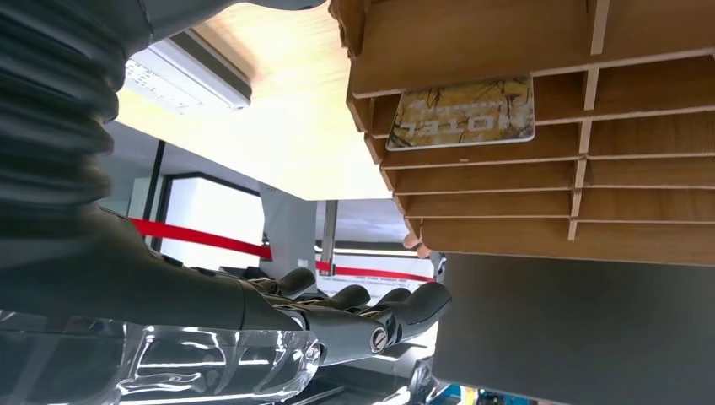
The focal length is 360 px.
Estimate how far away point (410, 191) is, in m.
0.220
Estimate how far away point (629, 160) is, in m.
0.176
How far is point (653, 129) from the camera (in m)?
0.161
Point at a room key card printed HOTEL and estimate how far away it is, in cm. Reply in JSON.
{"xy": [465, 114], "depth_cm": 14.0}
